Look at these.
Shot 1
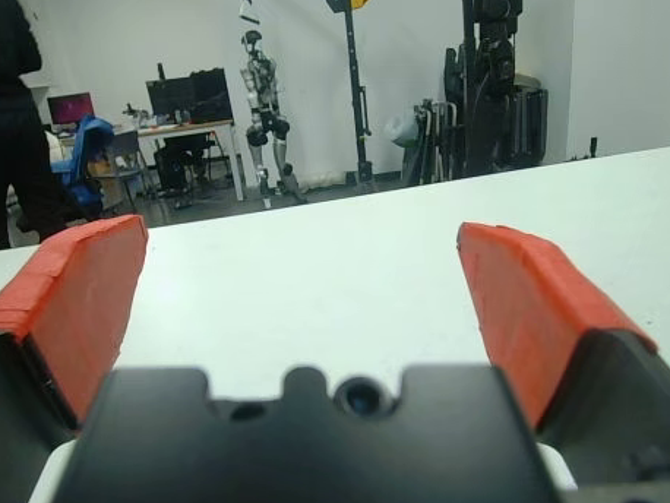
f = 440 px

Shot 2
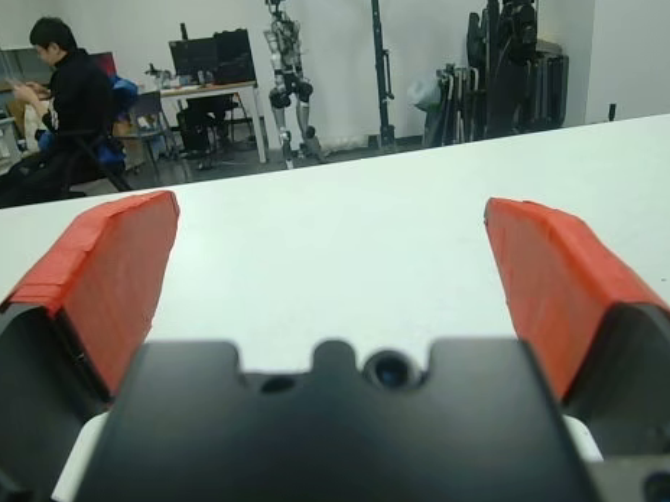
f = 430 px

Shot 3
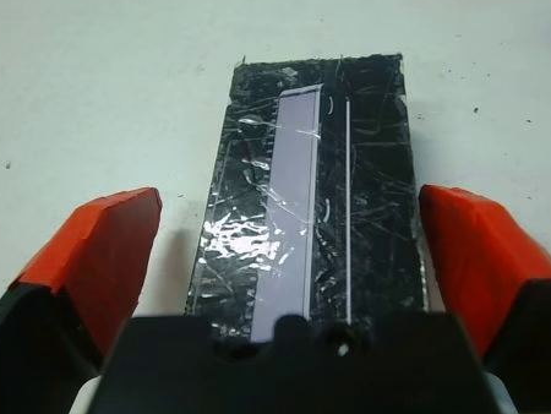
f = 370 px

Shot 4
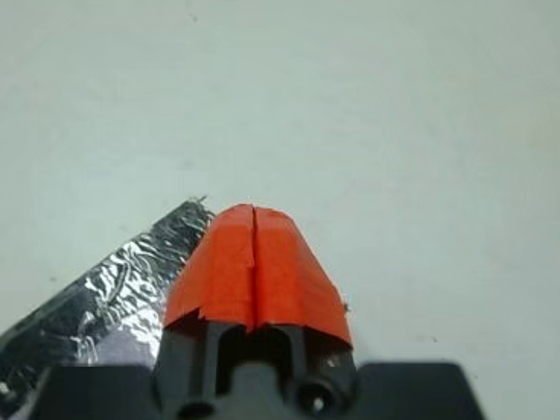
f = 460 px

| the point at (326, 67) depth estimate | 0.25 m |
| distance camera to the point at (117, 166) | 0.16 m |
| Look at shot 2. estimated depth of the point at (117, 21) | 4.05 m |
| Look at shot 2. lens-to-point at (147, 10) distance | 3.97 m |
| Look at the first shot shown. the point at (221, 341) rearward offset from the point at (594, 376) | 0.24 m |
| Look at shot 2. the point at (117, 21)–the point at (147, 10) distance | 0.34 m |
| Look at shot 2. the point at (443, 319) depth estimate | 0.27 m |
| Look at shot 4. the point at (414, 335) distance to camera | 0.14 m |
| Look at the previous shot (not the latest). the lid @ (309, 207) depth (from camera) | 0.11 m |
